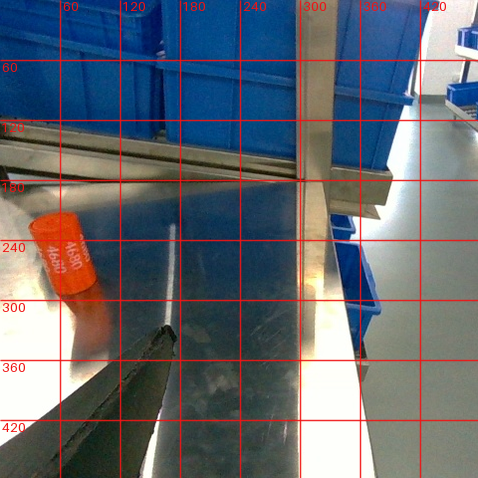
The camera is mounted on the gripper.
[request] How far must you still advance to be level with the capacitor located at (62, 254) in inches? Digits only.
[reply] 11.3
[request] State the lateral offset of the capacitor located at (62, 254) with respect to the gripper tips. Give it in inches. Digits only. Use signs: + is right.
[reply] -10.4
